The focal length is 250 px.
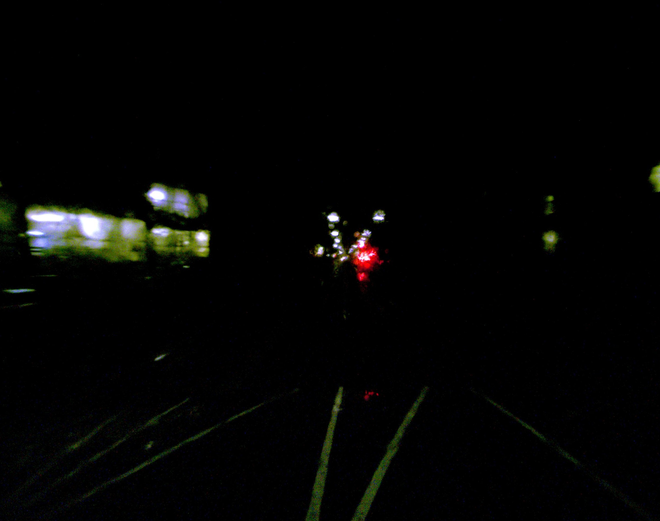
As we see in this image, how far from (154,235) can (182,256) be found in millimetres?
3367

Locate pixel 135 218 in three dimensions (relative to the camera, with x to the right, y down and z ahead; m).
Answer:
(-11.94, -2.60, 16.31)

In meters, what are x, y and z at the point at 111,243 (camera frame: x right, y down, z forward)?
(-12.57, -0.99, 15.34)

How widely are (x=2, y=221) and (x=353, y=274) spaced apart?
21.0m

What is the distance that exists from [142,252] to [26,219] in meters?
5.50

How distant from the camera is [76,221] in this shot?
55.1ft

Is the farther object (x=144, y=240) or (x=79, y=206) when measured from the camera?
(x=144, y=240)

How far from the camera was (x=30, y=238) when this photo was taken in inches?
454

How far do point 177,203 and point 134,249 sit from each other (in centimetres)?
699

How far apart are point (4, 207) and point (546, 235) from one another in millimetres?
37775

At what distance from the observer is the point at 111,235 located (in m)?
15.3

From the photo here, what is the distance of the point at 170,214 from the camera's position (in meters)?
21.9

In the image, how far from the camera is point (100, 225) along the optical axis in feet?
60.4

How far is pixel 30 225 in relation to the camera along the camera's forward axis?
11.5 metres

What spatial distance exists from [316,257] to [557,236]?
42.2m

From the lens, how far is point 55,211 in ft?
44.0

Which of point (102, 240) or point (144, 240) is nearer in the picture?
point (102, 240)

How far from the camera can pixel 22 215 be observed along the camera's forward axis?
11.4m

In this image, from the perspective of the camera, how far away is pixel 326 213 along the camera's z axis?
2547 centimetres

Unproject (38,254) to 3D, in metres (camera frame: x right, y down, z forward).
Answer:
(-14.03, -0.30, 12.99)
